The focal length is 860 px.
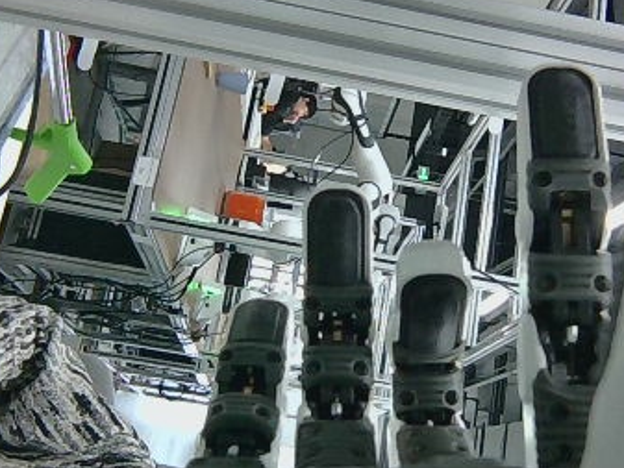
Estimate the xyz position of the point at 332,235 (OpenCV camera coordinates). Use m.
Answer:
(0.005, 0.001, 0.228)

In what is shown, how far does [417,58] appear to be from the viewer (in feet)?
1.609

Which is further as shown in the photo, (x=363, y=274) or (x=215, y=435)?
(x=363, y=274)

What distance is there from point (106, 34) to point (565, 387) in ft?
1.271

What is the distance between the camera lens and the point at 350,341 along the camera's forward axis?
22.0 centimetres

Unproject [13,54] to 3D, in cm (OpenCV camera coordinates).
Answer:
(-34.7, -21.0, 102.9)

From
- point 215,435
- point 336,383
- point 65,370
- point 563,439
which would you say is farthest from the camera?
point 65,370

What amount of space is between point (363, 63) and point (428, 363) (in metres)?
0.292

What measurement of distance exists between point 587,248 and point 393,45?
12.80 inches

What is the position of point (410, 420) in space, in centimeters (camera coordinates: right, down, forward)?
(2.6, 4.9, 22.5)

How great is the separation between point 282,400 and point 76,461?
1.072 meters

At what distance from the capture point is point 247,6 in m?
0.486

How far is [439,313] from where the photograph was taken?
219mm

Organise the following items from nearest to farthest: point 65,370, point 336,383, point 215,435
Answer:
point 215,435
point 336,383
point 65,370

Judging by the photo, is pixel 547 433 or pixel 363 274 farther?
pixel 363 274

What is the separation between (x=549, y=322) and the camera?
0.178 meters

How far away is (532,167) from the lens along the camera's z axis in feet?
0.618

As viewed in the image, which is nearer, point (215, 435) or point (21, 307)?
point (215, 435)

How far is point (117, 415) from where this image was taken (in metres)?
1.250

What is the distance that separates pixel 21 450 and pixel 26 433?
0.037m

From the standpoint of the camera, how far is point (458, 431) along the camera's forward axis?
22.3 centimetres

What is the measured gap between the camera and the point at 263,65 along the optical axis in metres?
0.496

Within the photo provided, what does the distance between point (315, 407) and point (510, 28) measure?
1.121 ft
